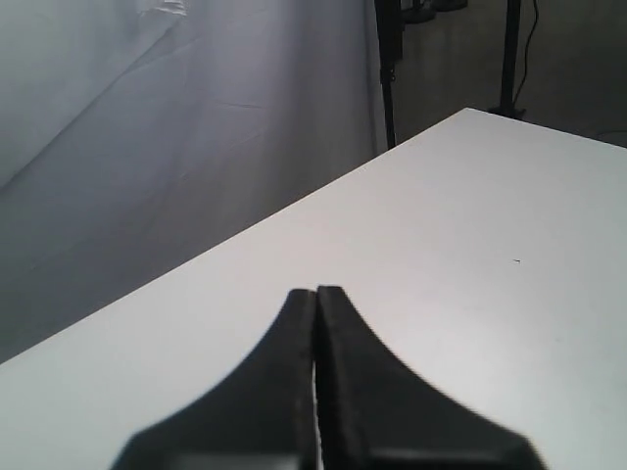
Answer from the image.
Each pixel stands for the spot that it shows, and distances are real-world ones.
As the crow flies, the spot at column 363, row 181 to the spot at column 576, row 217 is 29 centimeters.
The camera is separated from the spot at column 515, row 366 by 43 centimeters.
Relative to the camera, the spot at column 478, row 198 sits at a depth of 65 centimeters.
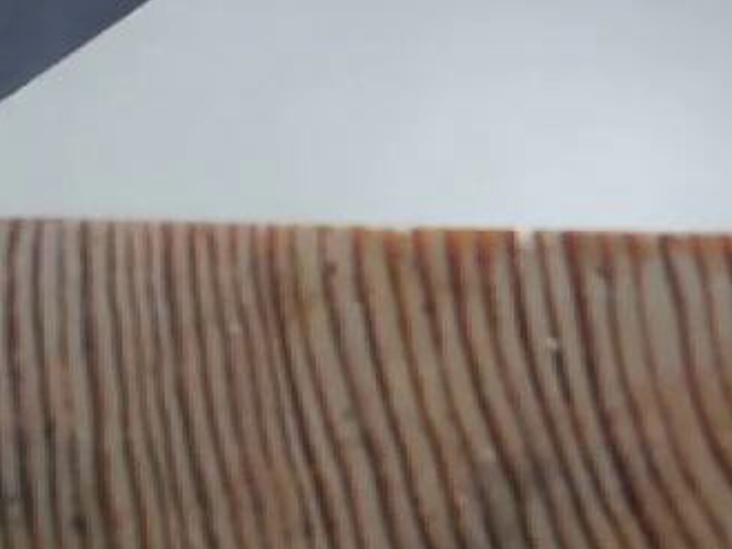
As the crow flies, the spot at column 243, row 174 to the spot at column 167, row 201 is 3 centimeters.
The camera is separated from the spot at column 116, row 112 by 50 centimeters.
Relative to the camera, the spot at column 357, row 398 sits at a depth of 8 centimeters.
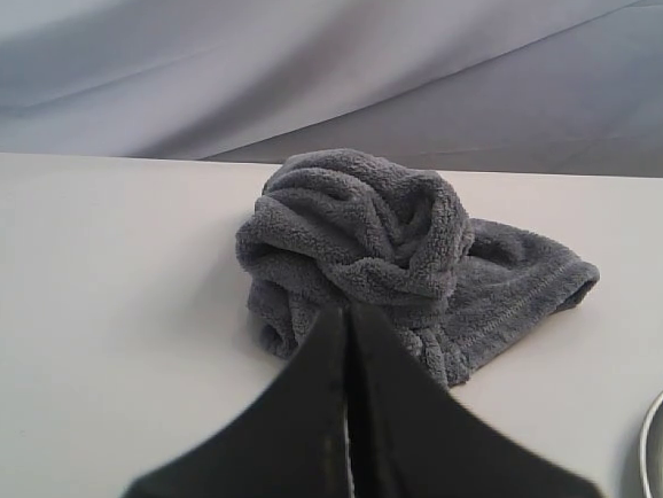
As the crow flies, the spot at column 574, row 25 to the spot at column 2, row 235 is 94 centimeters.
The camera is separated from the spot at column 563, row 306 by 46 centimeters.
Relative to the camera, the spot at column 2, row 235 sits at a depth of 57 centimeters.
